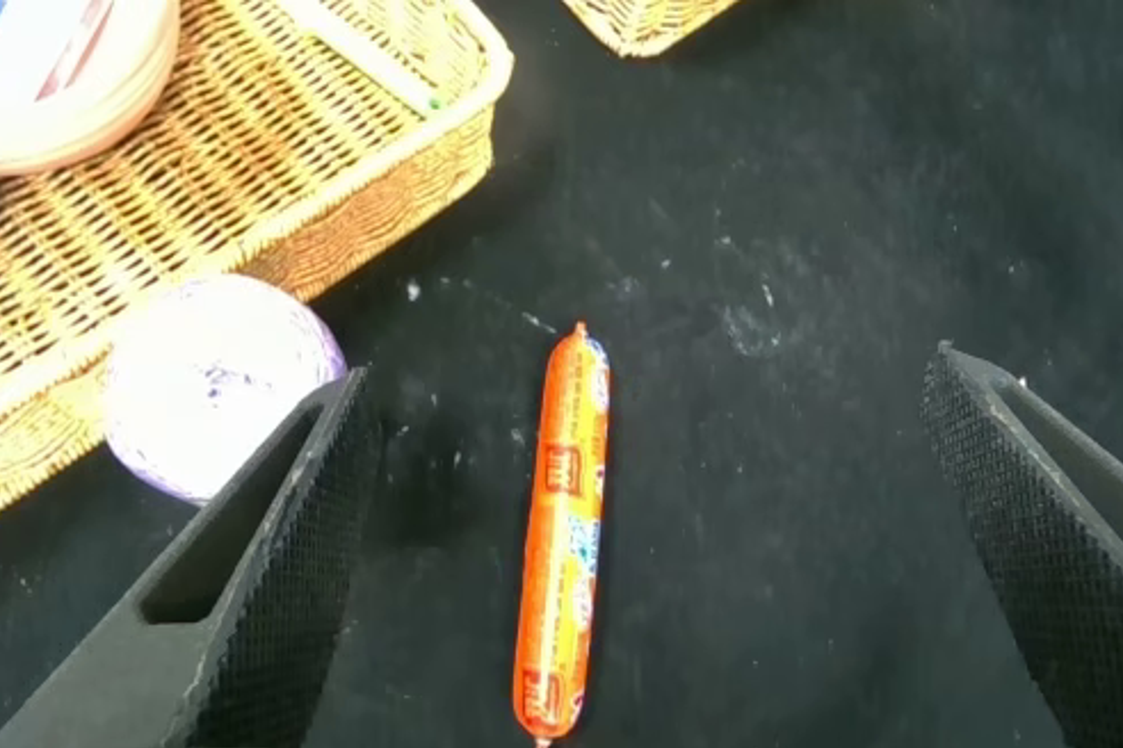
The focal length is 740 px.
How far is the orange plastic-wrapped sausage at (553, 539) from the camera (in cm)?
30.0
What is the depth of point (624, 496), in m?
0.334
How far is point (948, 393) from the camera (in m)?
0.118
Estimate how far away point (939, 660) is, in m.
0.346
